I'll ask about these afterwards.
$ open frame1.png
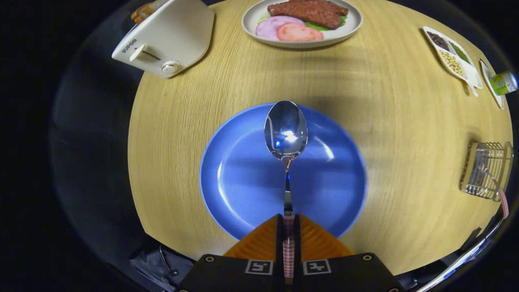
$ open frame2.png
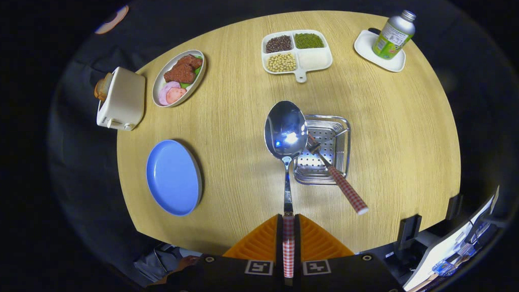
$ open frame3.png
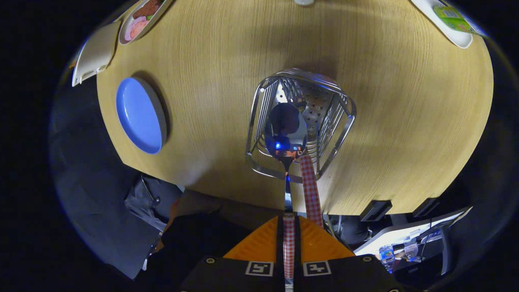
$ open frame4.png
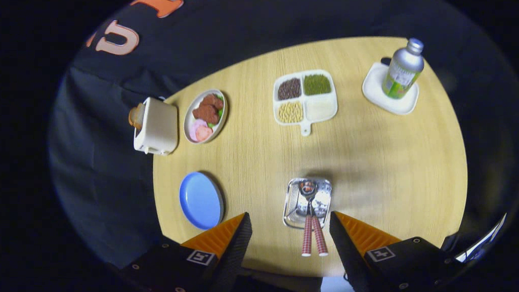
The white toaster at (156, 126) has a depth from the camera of 20 in.
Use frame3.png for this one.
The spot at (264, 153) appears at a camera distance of 10 in.
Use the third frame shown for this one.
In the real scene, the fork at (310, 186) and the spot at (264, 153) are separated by 5 in, point to point.
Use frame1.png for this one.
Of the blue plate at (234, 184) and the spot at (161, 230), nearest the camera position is the blue plate at (234, 184).
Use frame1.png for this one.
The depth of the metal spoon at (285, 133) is 5 in.
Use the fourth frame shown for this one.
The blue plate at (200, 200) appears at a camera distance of 19 in.
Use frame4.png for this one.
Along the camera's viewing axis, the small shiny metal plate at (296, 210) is 12 in out.
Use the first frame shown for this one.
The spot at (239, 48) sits 9 in from the camera.
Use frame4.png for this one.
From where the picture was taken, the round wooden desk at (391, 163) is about 10 in away.
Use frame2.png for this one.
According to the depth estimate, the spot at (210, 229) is 13 in from the camera.
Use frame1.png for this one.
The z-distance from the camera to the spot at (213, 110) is 9 in.
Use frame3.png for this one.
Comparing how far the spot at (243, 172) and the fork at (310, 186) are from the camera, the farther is the spot at (243, 172).
